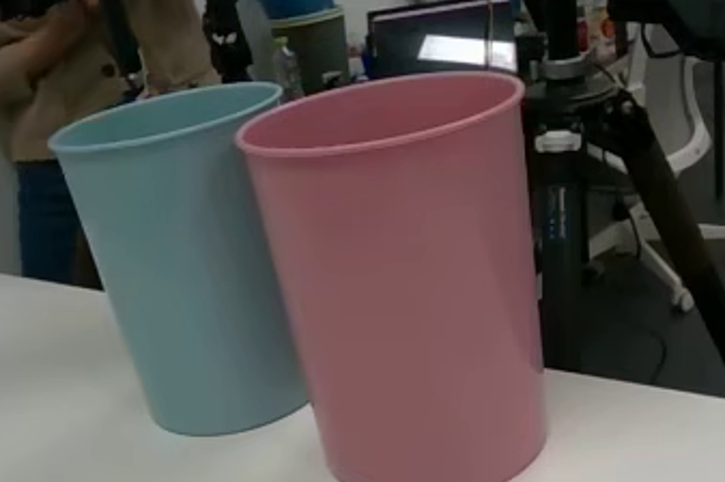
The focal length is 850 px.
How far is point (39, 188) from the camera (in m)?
1.599
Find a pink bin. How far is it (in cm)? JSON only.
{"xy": [405, 267], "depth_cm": 43.6}
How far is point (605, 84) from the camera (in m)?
0.809
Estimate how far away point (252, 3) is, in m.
2.063
